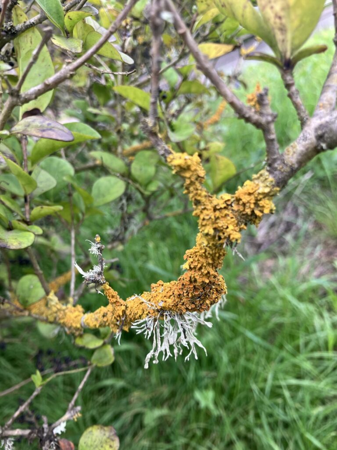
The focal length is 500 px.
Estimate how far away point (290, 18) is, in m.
0.24
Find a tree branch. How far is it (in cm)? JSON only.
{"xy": [295, 96], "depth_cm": 28.1}
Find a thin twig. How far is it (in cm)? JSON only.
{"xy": [269, 128], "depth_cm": 26.4}
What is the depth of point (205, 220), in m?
0.24
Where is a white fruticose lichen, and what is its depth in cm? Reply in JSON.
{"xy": [170, 334], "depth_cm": 25.0}
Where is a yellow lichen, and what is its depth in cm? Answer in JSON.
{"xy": [197, 259], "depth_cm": 24.0}
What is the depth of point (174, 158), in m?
0.25
